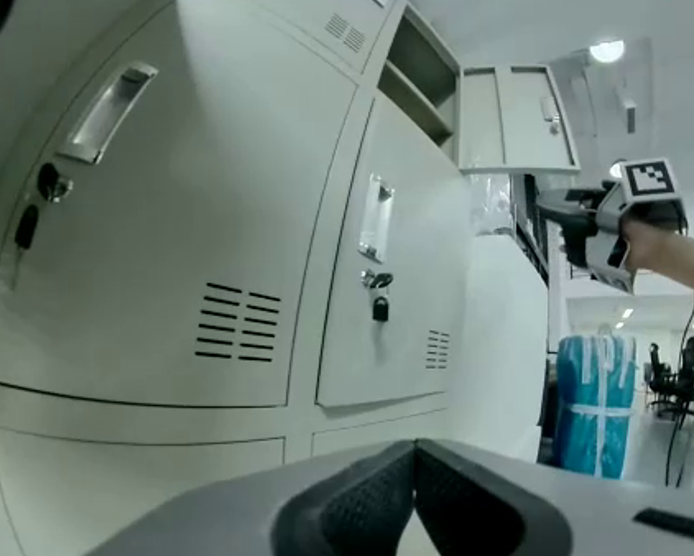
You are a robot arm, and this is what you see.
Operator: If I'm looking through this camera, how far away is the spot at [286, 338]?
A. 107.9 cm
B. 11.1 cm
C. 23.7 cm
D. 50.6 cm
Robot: C.
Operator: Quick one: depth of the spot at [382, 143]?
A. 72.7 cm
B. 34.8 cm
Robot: B.
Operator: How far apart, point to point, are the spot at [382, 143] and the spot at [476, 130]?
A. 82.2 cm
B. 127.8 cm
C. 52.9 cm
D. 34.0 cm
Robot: D.
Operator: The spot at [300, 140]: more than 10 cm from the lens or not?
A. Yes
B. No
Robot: A.
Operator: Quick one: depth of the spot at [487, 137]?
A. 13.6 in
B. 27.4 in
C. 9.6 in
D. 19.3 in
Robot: D.
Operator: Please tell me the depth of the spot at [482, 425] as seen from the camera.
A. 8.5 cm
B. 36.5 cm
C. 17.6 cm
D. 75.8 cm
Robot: B.
